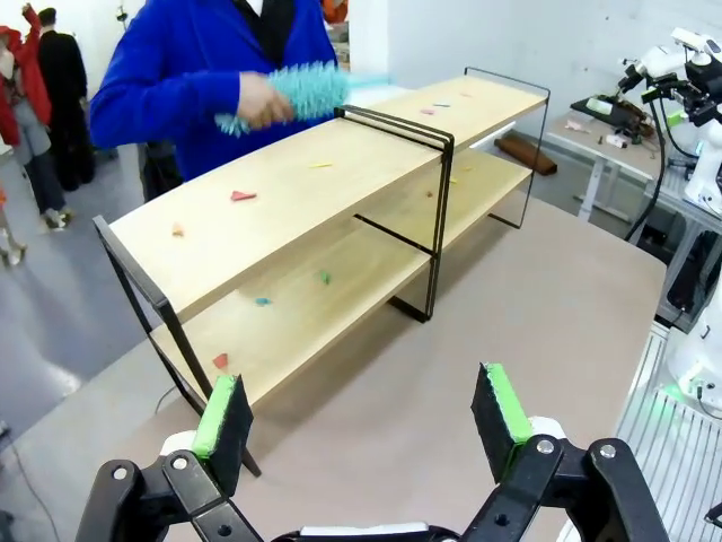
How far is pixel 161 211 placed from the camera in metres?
0.42

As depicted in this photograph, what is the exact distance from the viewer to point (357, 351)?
703 millimetres

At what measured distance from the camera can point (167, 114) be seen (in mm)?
581

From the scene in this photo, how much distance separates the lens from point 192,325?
0.53 m

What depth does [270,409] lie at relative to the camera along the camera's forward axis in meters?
0.62

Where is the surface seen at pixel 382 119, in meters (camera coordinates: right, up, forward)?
(0.031, 0.227, 0.561)

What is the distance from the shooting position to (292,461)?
55.3 centimetres

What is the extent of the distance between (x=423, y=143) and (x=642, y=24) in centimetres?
303.6

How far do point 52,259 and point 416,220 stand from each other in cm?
264.2

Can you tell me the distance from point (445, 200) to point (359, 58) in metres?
2.04

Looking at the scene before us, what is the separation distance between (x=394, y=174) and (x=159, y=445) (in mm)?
530

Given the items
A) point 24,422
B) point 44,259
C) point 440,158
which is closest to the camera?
point 440,158

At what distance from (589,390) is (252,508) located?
583mm

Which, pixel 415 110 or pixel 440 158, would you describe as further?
pixel 415 110

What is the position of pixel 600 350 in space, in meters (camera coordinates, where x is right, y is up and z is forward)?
(0.460, -0.141, 0.686)

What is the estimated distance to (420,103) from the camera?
26.31 inches

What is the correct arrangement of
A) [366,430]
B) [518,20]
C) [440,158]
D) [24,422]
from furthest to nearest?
[518,20] → [24,422] → [366,430] → [440,158]

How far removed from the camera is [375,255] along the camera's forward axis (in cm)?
64.9

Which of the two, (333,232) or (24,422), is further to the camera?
(24,422)

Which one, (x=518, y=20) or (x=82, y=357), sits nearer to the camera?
(x=82, y=357)

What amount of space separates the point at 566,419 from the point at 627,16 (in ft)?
10.20

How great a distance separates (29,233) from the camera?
95.88 inches

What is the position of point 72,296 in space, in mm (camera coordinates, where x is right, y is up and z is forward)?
(-1680, -113, 1970)
